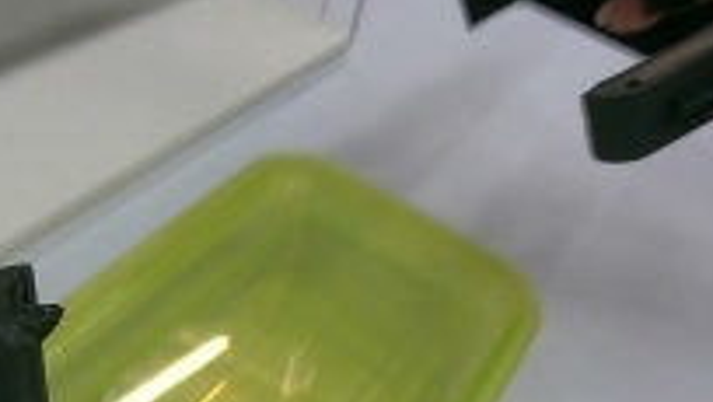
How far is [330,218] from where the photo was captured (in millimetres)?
280

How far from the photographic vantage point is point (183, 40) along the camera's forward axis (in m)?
0.38

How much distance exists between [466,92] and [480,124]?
0.098 feet

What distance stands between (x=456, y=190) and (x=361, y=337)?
0.368ft

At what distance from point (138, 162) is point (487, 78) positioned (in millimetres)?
230

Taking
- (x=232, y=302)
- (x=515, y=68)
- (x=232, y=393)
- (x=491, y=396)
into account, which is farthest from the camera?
(x=515, y=68)

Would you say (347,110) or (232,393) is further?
(347,110)

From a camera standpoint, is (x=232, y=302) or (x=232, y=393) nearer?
(x=232, y=393)

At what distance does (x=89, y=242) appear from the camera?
0.28 metres

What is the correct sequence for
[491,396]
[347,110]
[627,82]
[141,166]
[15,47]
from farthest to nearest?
[347,110]
[15,47]
[141,166]
[491,396]
[627,82]

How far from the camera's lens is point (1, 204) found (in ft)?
0.88

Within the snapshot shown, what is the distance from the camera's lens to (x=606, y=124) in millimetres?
189

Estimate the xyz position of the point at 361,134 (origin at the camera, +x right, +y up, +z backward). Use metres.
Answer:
(0.002, 0.032, -0.382)

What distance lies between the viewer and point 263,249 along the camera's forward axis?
0.29m

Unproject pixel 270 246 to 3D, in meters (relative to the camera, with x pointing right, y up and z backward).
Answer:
(-0.033, -0.018, -0.290)

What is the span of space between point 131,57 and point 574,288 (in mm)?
228

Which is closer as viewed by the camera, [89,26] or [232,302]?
[232,302]

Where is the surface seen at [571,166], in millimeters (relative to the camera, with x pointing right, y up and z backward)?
(113, 18, -408)

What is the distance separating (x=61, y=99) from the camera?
321 mm

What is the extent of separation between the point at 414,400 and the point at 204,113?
0.16 metres

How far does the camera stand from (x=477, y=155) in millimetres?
393

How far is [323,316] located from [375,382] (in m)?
0.03

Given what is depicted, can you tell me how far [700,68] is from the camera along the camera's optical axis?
186 mm
